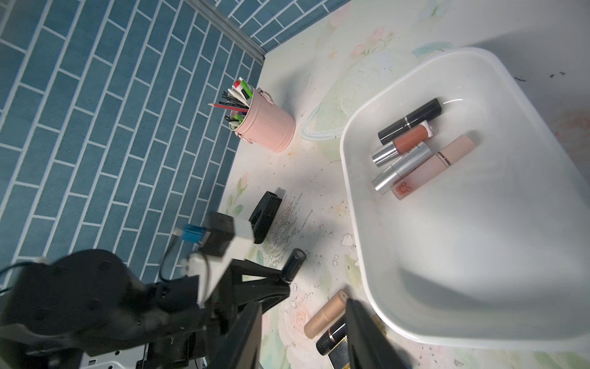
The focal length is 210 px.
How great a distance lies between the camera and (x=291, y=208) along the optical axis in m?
0.422

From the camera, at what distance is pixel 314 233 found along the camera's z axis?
36.0cm

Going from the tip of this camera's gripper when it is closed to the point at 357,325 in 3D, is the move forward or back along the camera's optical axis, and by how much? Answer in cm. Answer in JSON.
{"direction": "back", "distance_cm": 1.9}

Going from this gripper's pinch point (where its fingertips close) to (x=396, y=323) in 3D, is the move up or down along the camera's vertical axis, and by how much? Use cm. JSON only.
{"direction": "down", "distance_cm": 5.7}

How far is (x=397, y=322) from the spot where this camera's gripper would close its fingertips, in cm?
13.8

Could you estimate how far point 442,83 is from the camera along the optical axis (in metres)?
0.241

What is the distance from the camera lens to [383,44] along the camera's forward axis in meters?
0.363

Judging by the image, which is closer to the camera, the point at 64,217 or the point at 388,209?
the point at 388,209

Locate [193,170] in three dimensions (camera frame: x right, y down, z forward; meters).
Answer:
(-0.345, -0.063, 0.683)

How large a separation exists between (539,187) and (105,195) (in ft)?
2.686

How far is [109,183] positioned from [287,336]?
1.917ft

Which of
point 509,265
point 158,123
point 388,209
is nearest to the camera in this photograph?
point 509,265

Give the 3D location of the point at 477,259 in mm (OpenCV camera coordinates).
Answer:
(178, 63, 205)

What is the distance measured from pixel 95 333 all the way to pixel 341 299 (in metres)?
0.244

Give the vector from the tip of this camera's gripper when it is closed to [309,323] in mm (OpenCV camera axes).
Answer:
(17, 129, 208)

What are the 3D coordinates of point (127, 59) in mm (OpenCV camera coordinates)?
(-446, -321, 541)

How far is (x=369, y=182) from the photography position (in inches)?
12.05

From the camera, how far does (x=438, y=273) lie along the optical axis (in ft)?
0.736

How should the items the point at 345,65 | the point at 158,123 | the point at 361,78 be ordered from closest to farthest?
the point at 361,78 < the point at 345,65 < the point at 158,123

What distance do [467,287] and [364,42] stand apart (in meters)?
0.403

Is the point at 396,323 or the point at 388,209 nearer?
the point at 396,323

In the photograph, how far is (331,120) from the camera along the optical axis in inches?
15.91

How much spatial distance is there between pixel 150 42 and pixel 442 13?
26.94 inches

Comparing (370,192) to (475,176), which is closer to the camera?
(475,176)

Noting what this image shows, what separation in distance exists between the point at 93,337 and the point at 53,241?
22.08 inches

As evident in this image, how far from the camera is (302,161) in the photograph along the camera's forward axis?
433mm

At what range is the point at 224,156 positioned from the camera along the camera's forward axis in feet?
2.434
